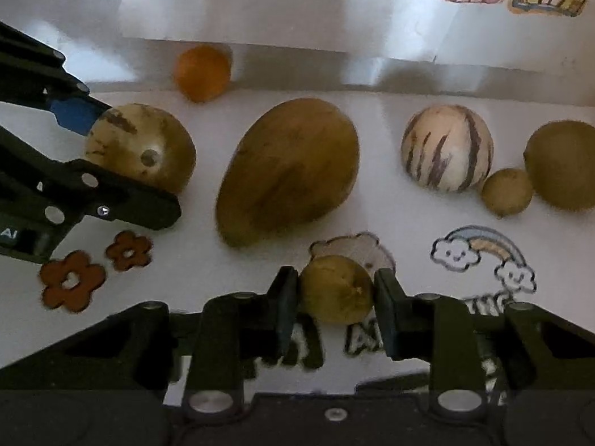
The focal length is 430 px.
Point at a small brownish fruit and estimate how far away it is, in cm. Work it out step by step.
Position in the image: (336, 287)
Endpoints: (336, 255), (336, 323)
Apparent size = 323 - 255 = 68 px
Actual size: about 2.4 cm
Depth = focal length * actual size / apparent size = 430 * 2.4 / 68 = 15.2 cm
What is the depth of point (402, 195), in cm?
22.8
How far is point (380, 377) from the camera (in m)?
0.152
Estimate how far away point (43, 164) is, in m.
0.112
